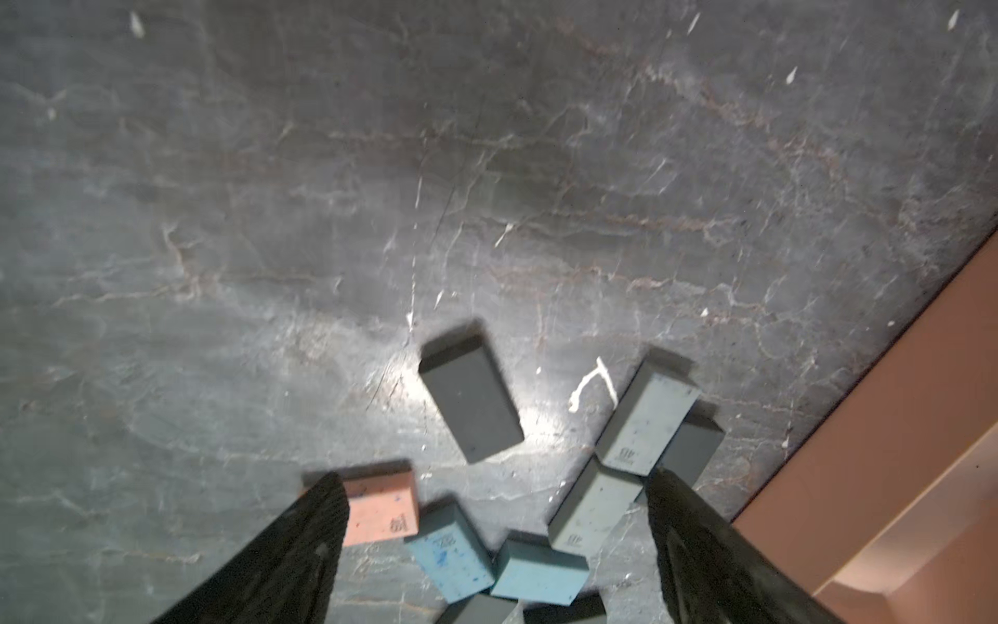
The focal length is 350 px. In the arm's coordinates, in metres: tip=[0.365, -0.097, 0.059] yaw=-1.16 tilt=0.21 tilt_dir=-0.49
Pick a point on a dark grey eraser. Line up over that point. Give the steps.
Dark grey eraser: at (459, 373)
Going straight down, the gripper lands at: (481, 411)
Gap right in the image: about -0.008 m
Gap up in the image: about 0.016 m
Image right, in the arm's axes = (cos(yaw), sin(yaw)) = (cos(-1.16), sin(-1.16)) = (0.399, -0.917)
Image up, in the arm's axes = (-sin(yaw), cos(yaw)) = (0.917, 0.399)
Move = gap right * image right + gap up * image up = -0.008 * (0.399, -0.917) + 0.016 * (0.917, 0.399) = (0.011, 0.014) m
Target = tip + move = (0.365, -0.097) + (0.011, 0.014) = (0.376, -0.083) m
Length of the move = sqrt(0.011^2 + 0.014^2) = 0.018 m
Lined up already (within 0.02 m)? 0.018 < 0.02, so yes
